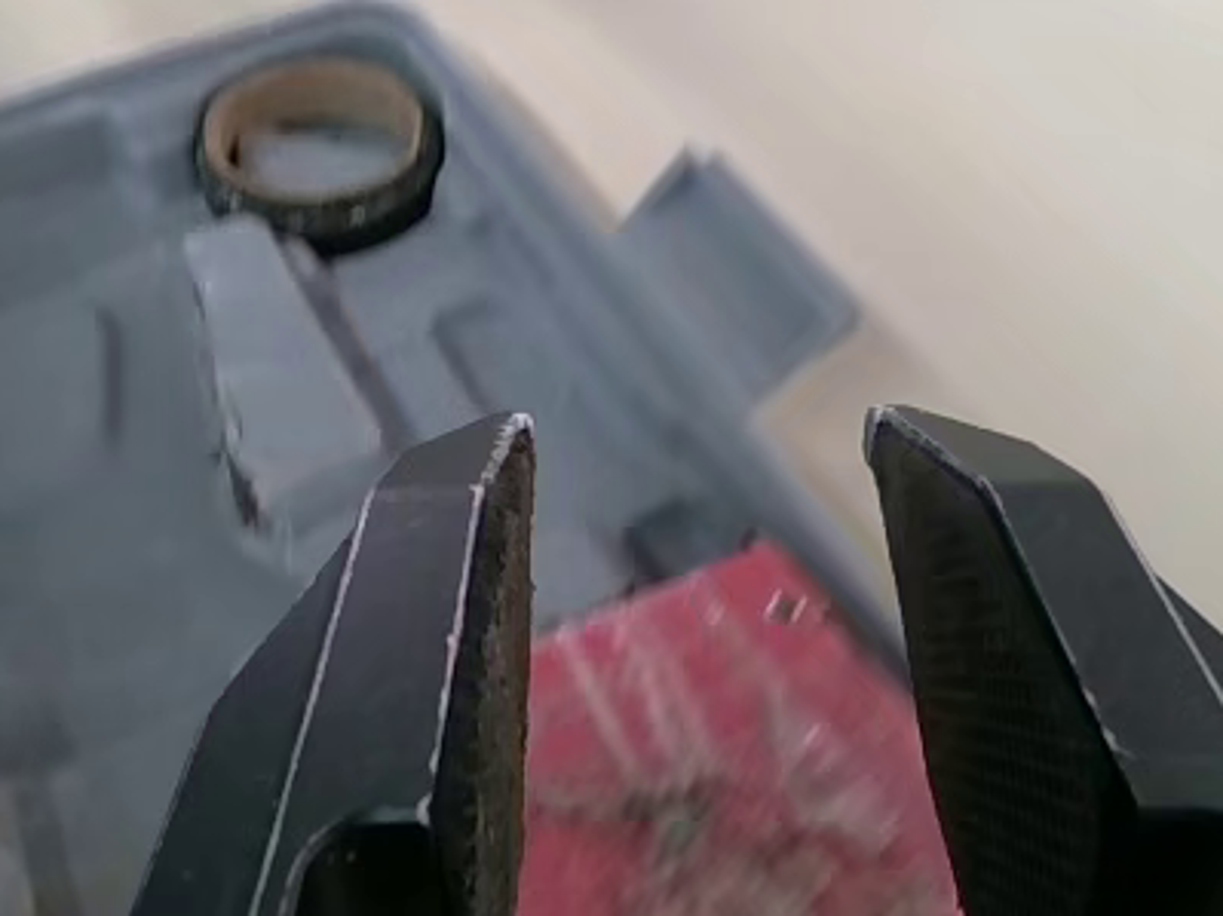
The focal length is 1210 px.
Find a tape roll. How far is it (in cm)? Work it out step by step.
Location: (283, 102)
Edges: (197, 156), (442, 156)
Size in the image = 442 - 197 = 245 px
Real size ≈ 4.0 cm
Depth = focal length * real size / size in the image = 1210 * 4.0 / 245 = 19.8 cm
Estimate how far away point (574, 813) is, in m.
0.13
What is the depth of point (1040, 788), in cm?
6.6
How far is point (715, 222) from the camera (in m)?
0.18
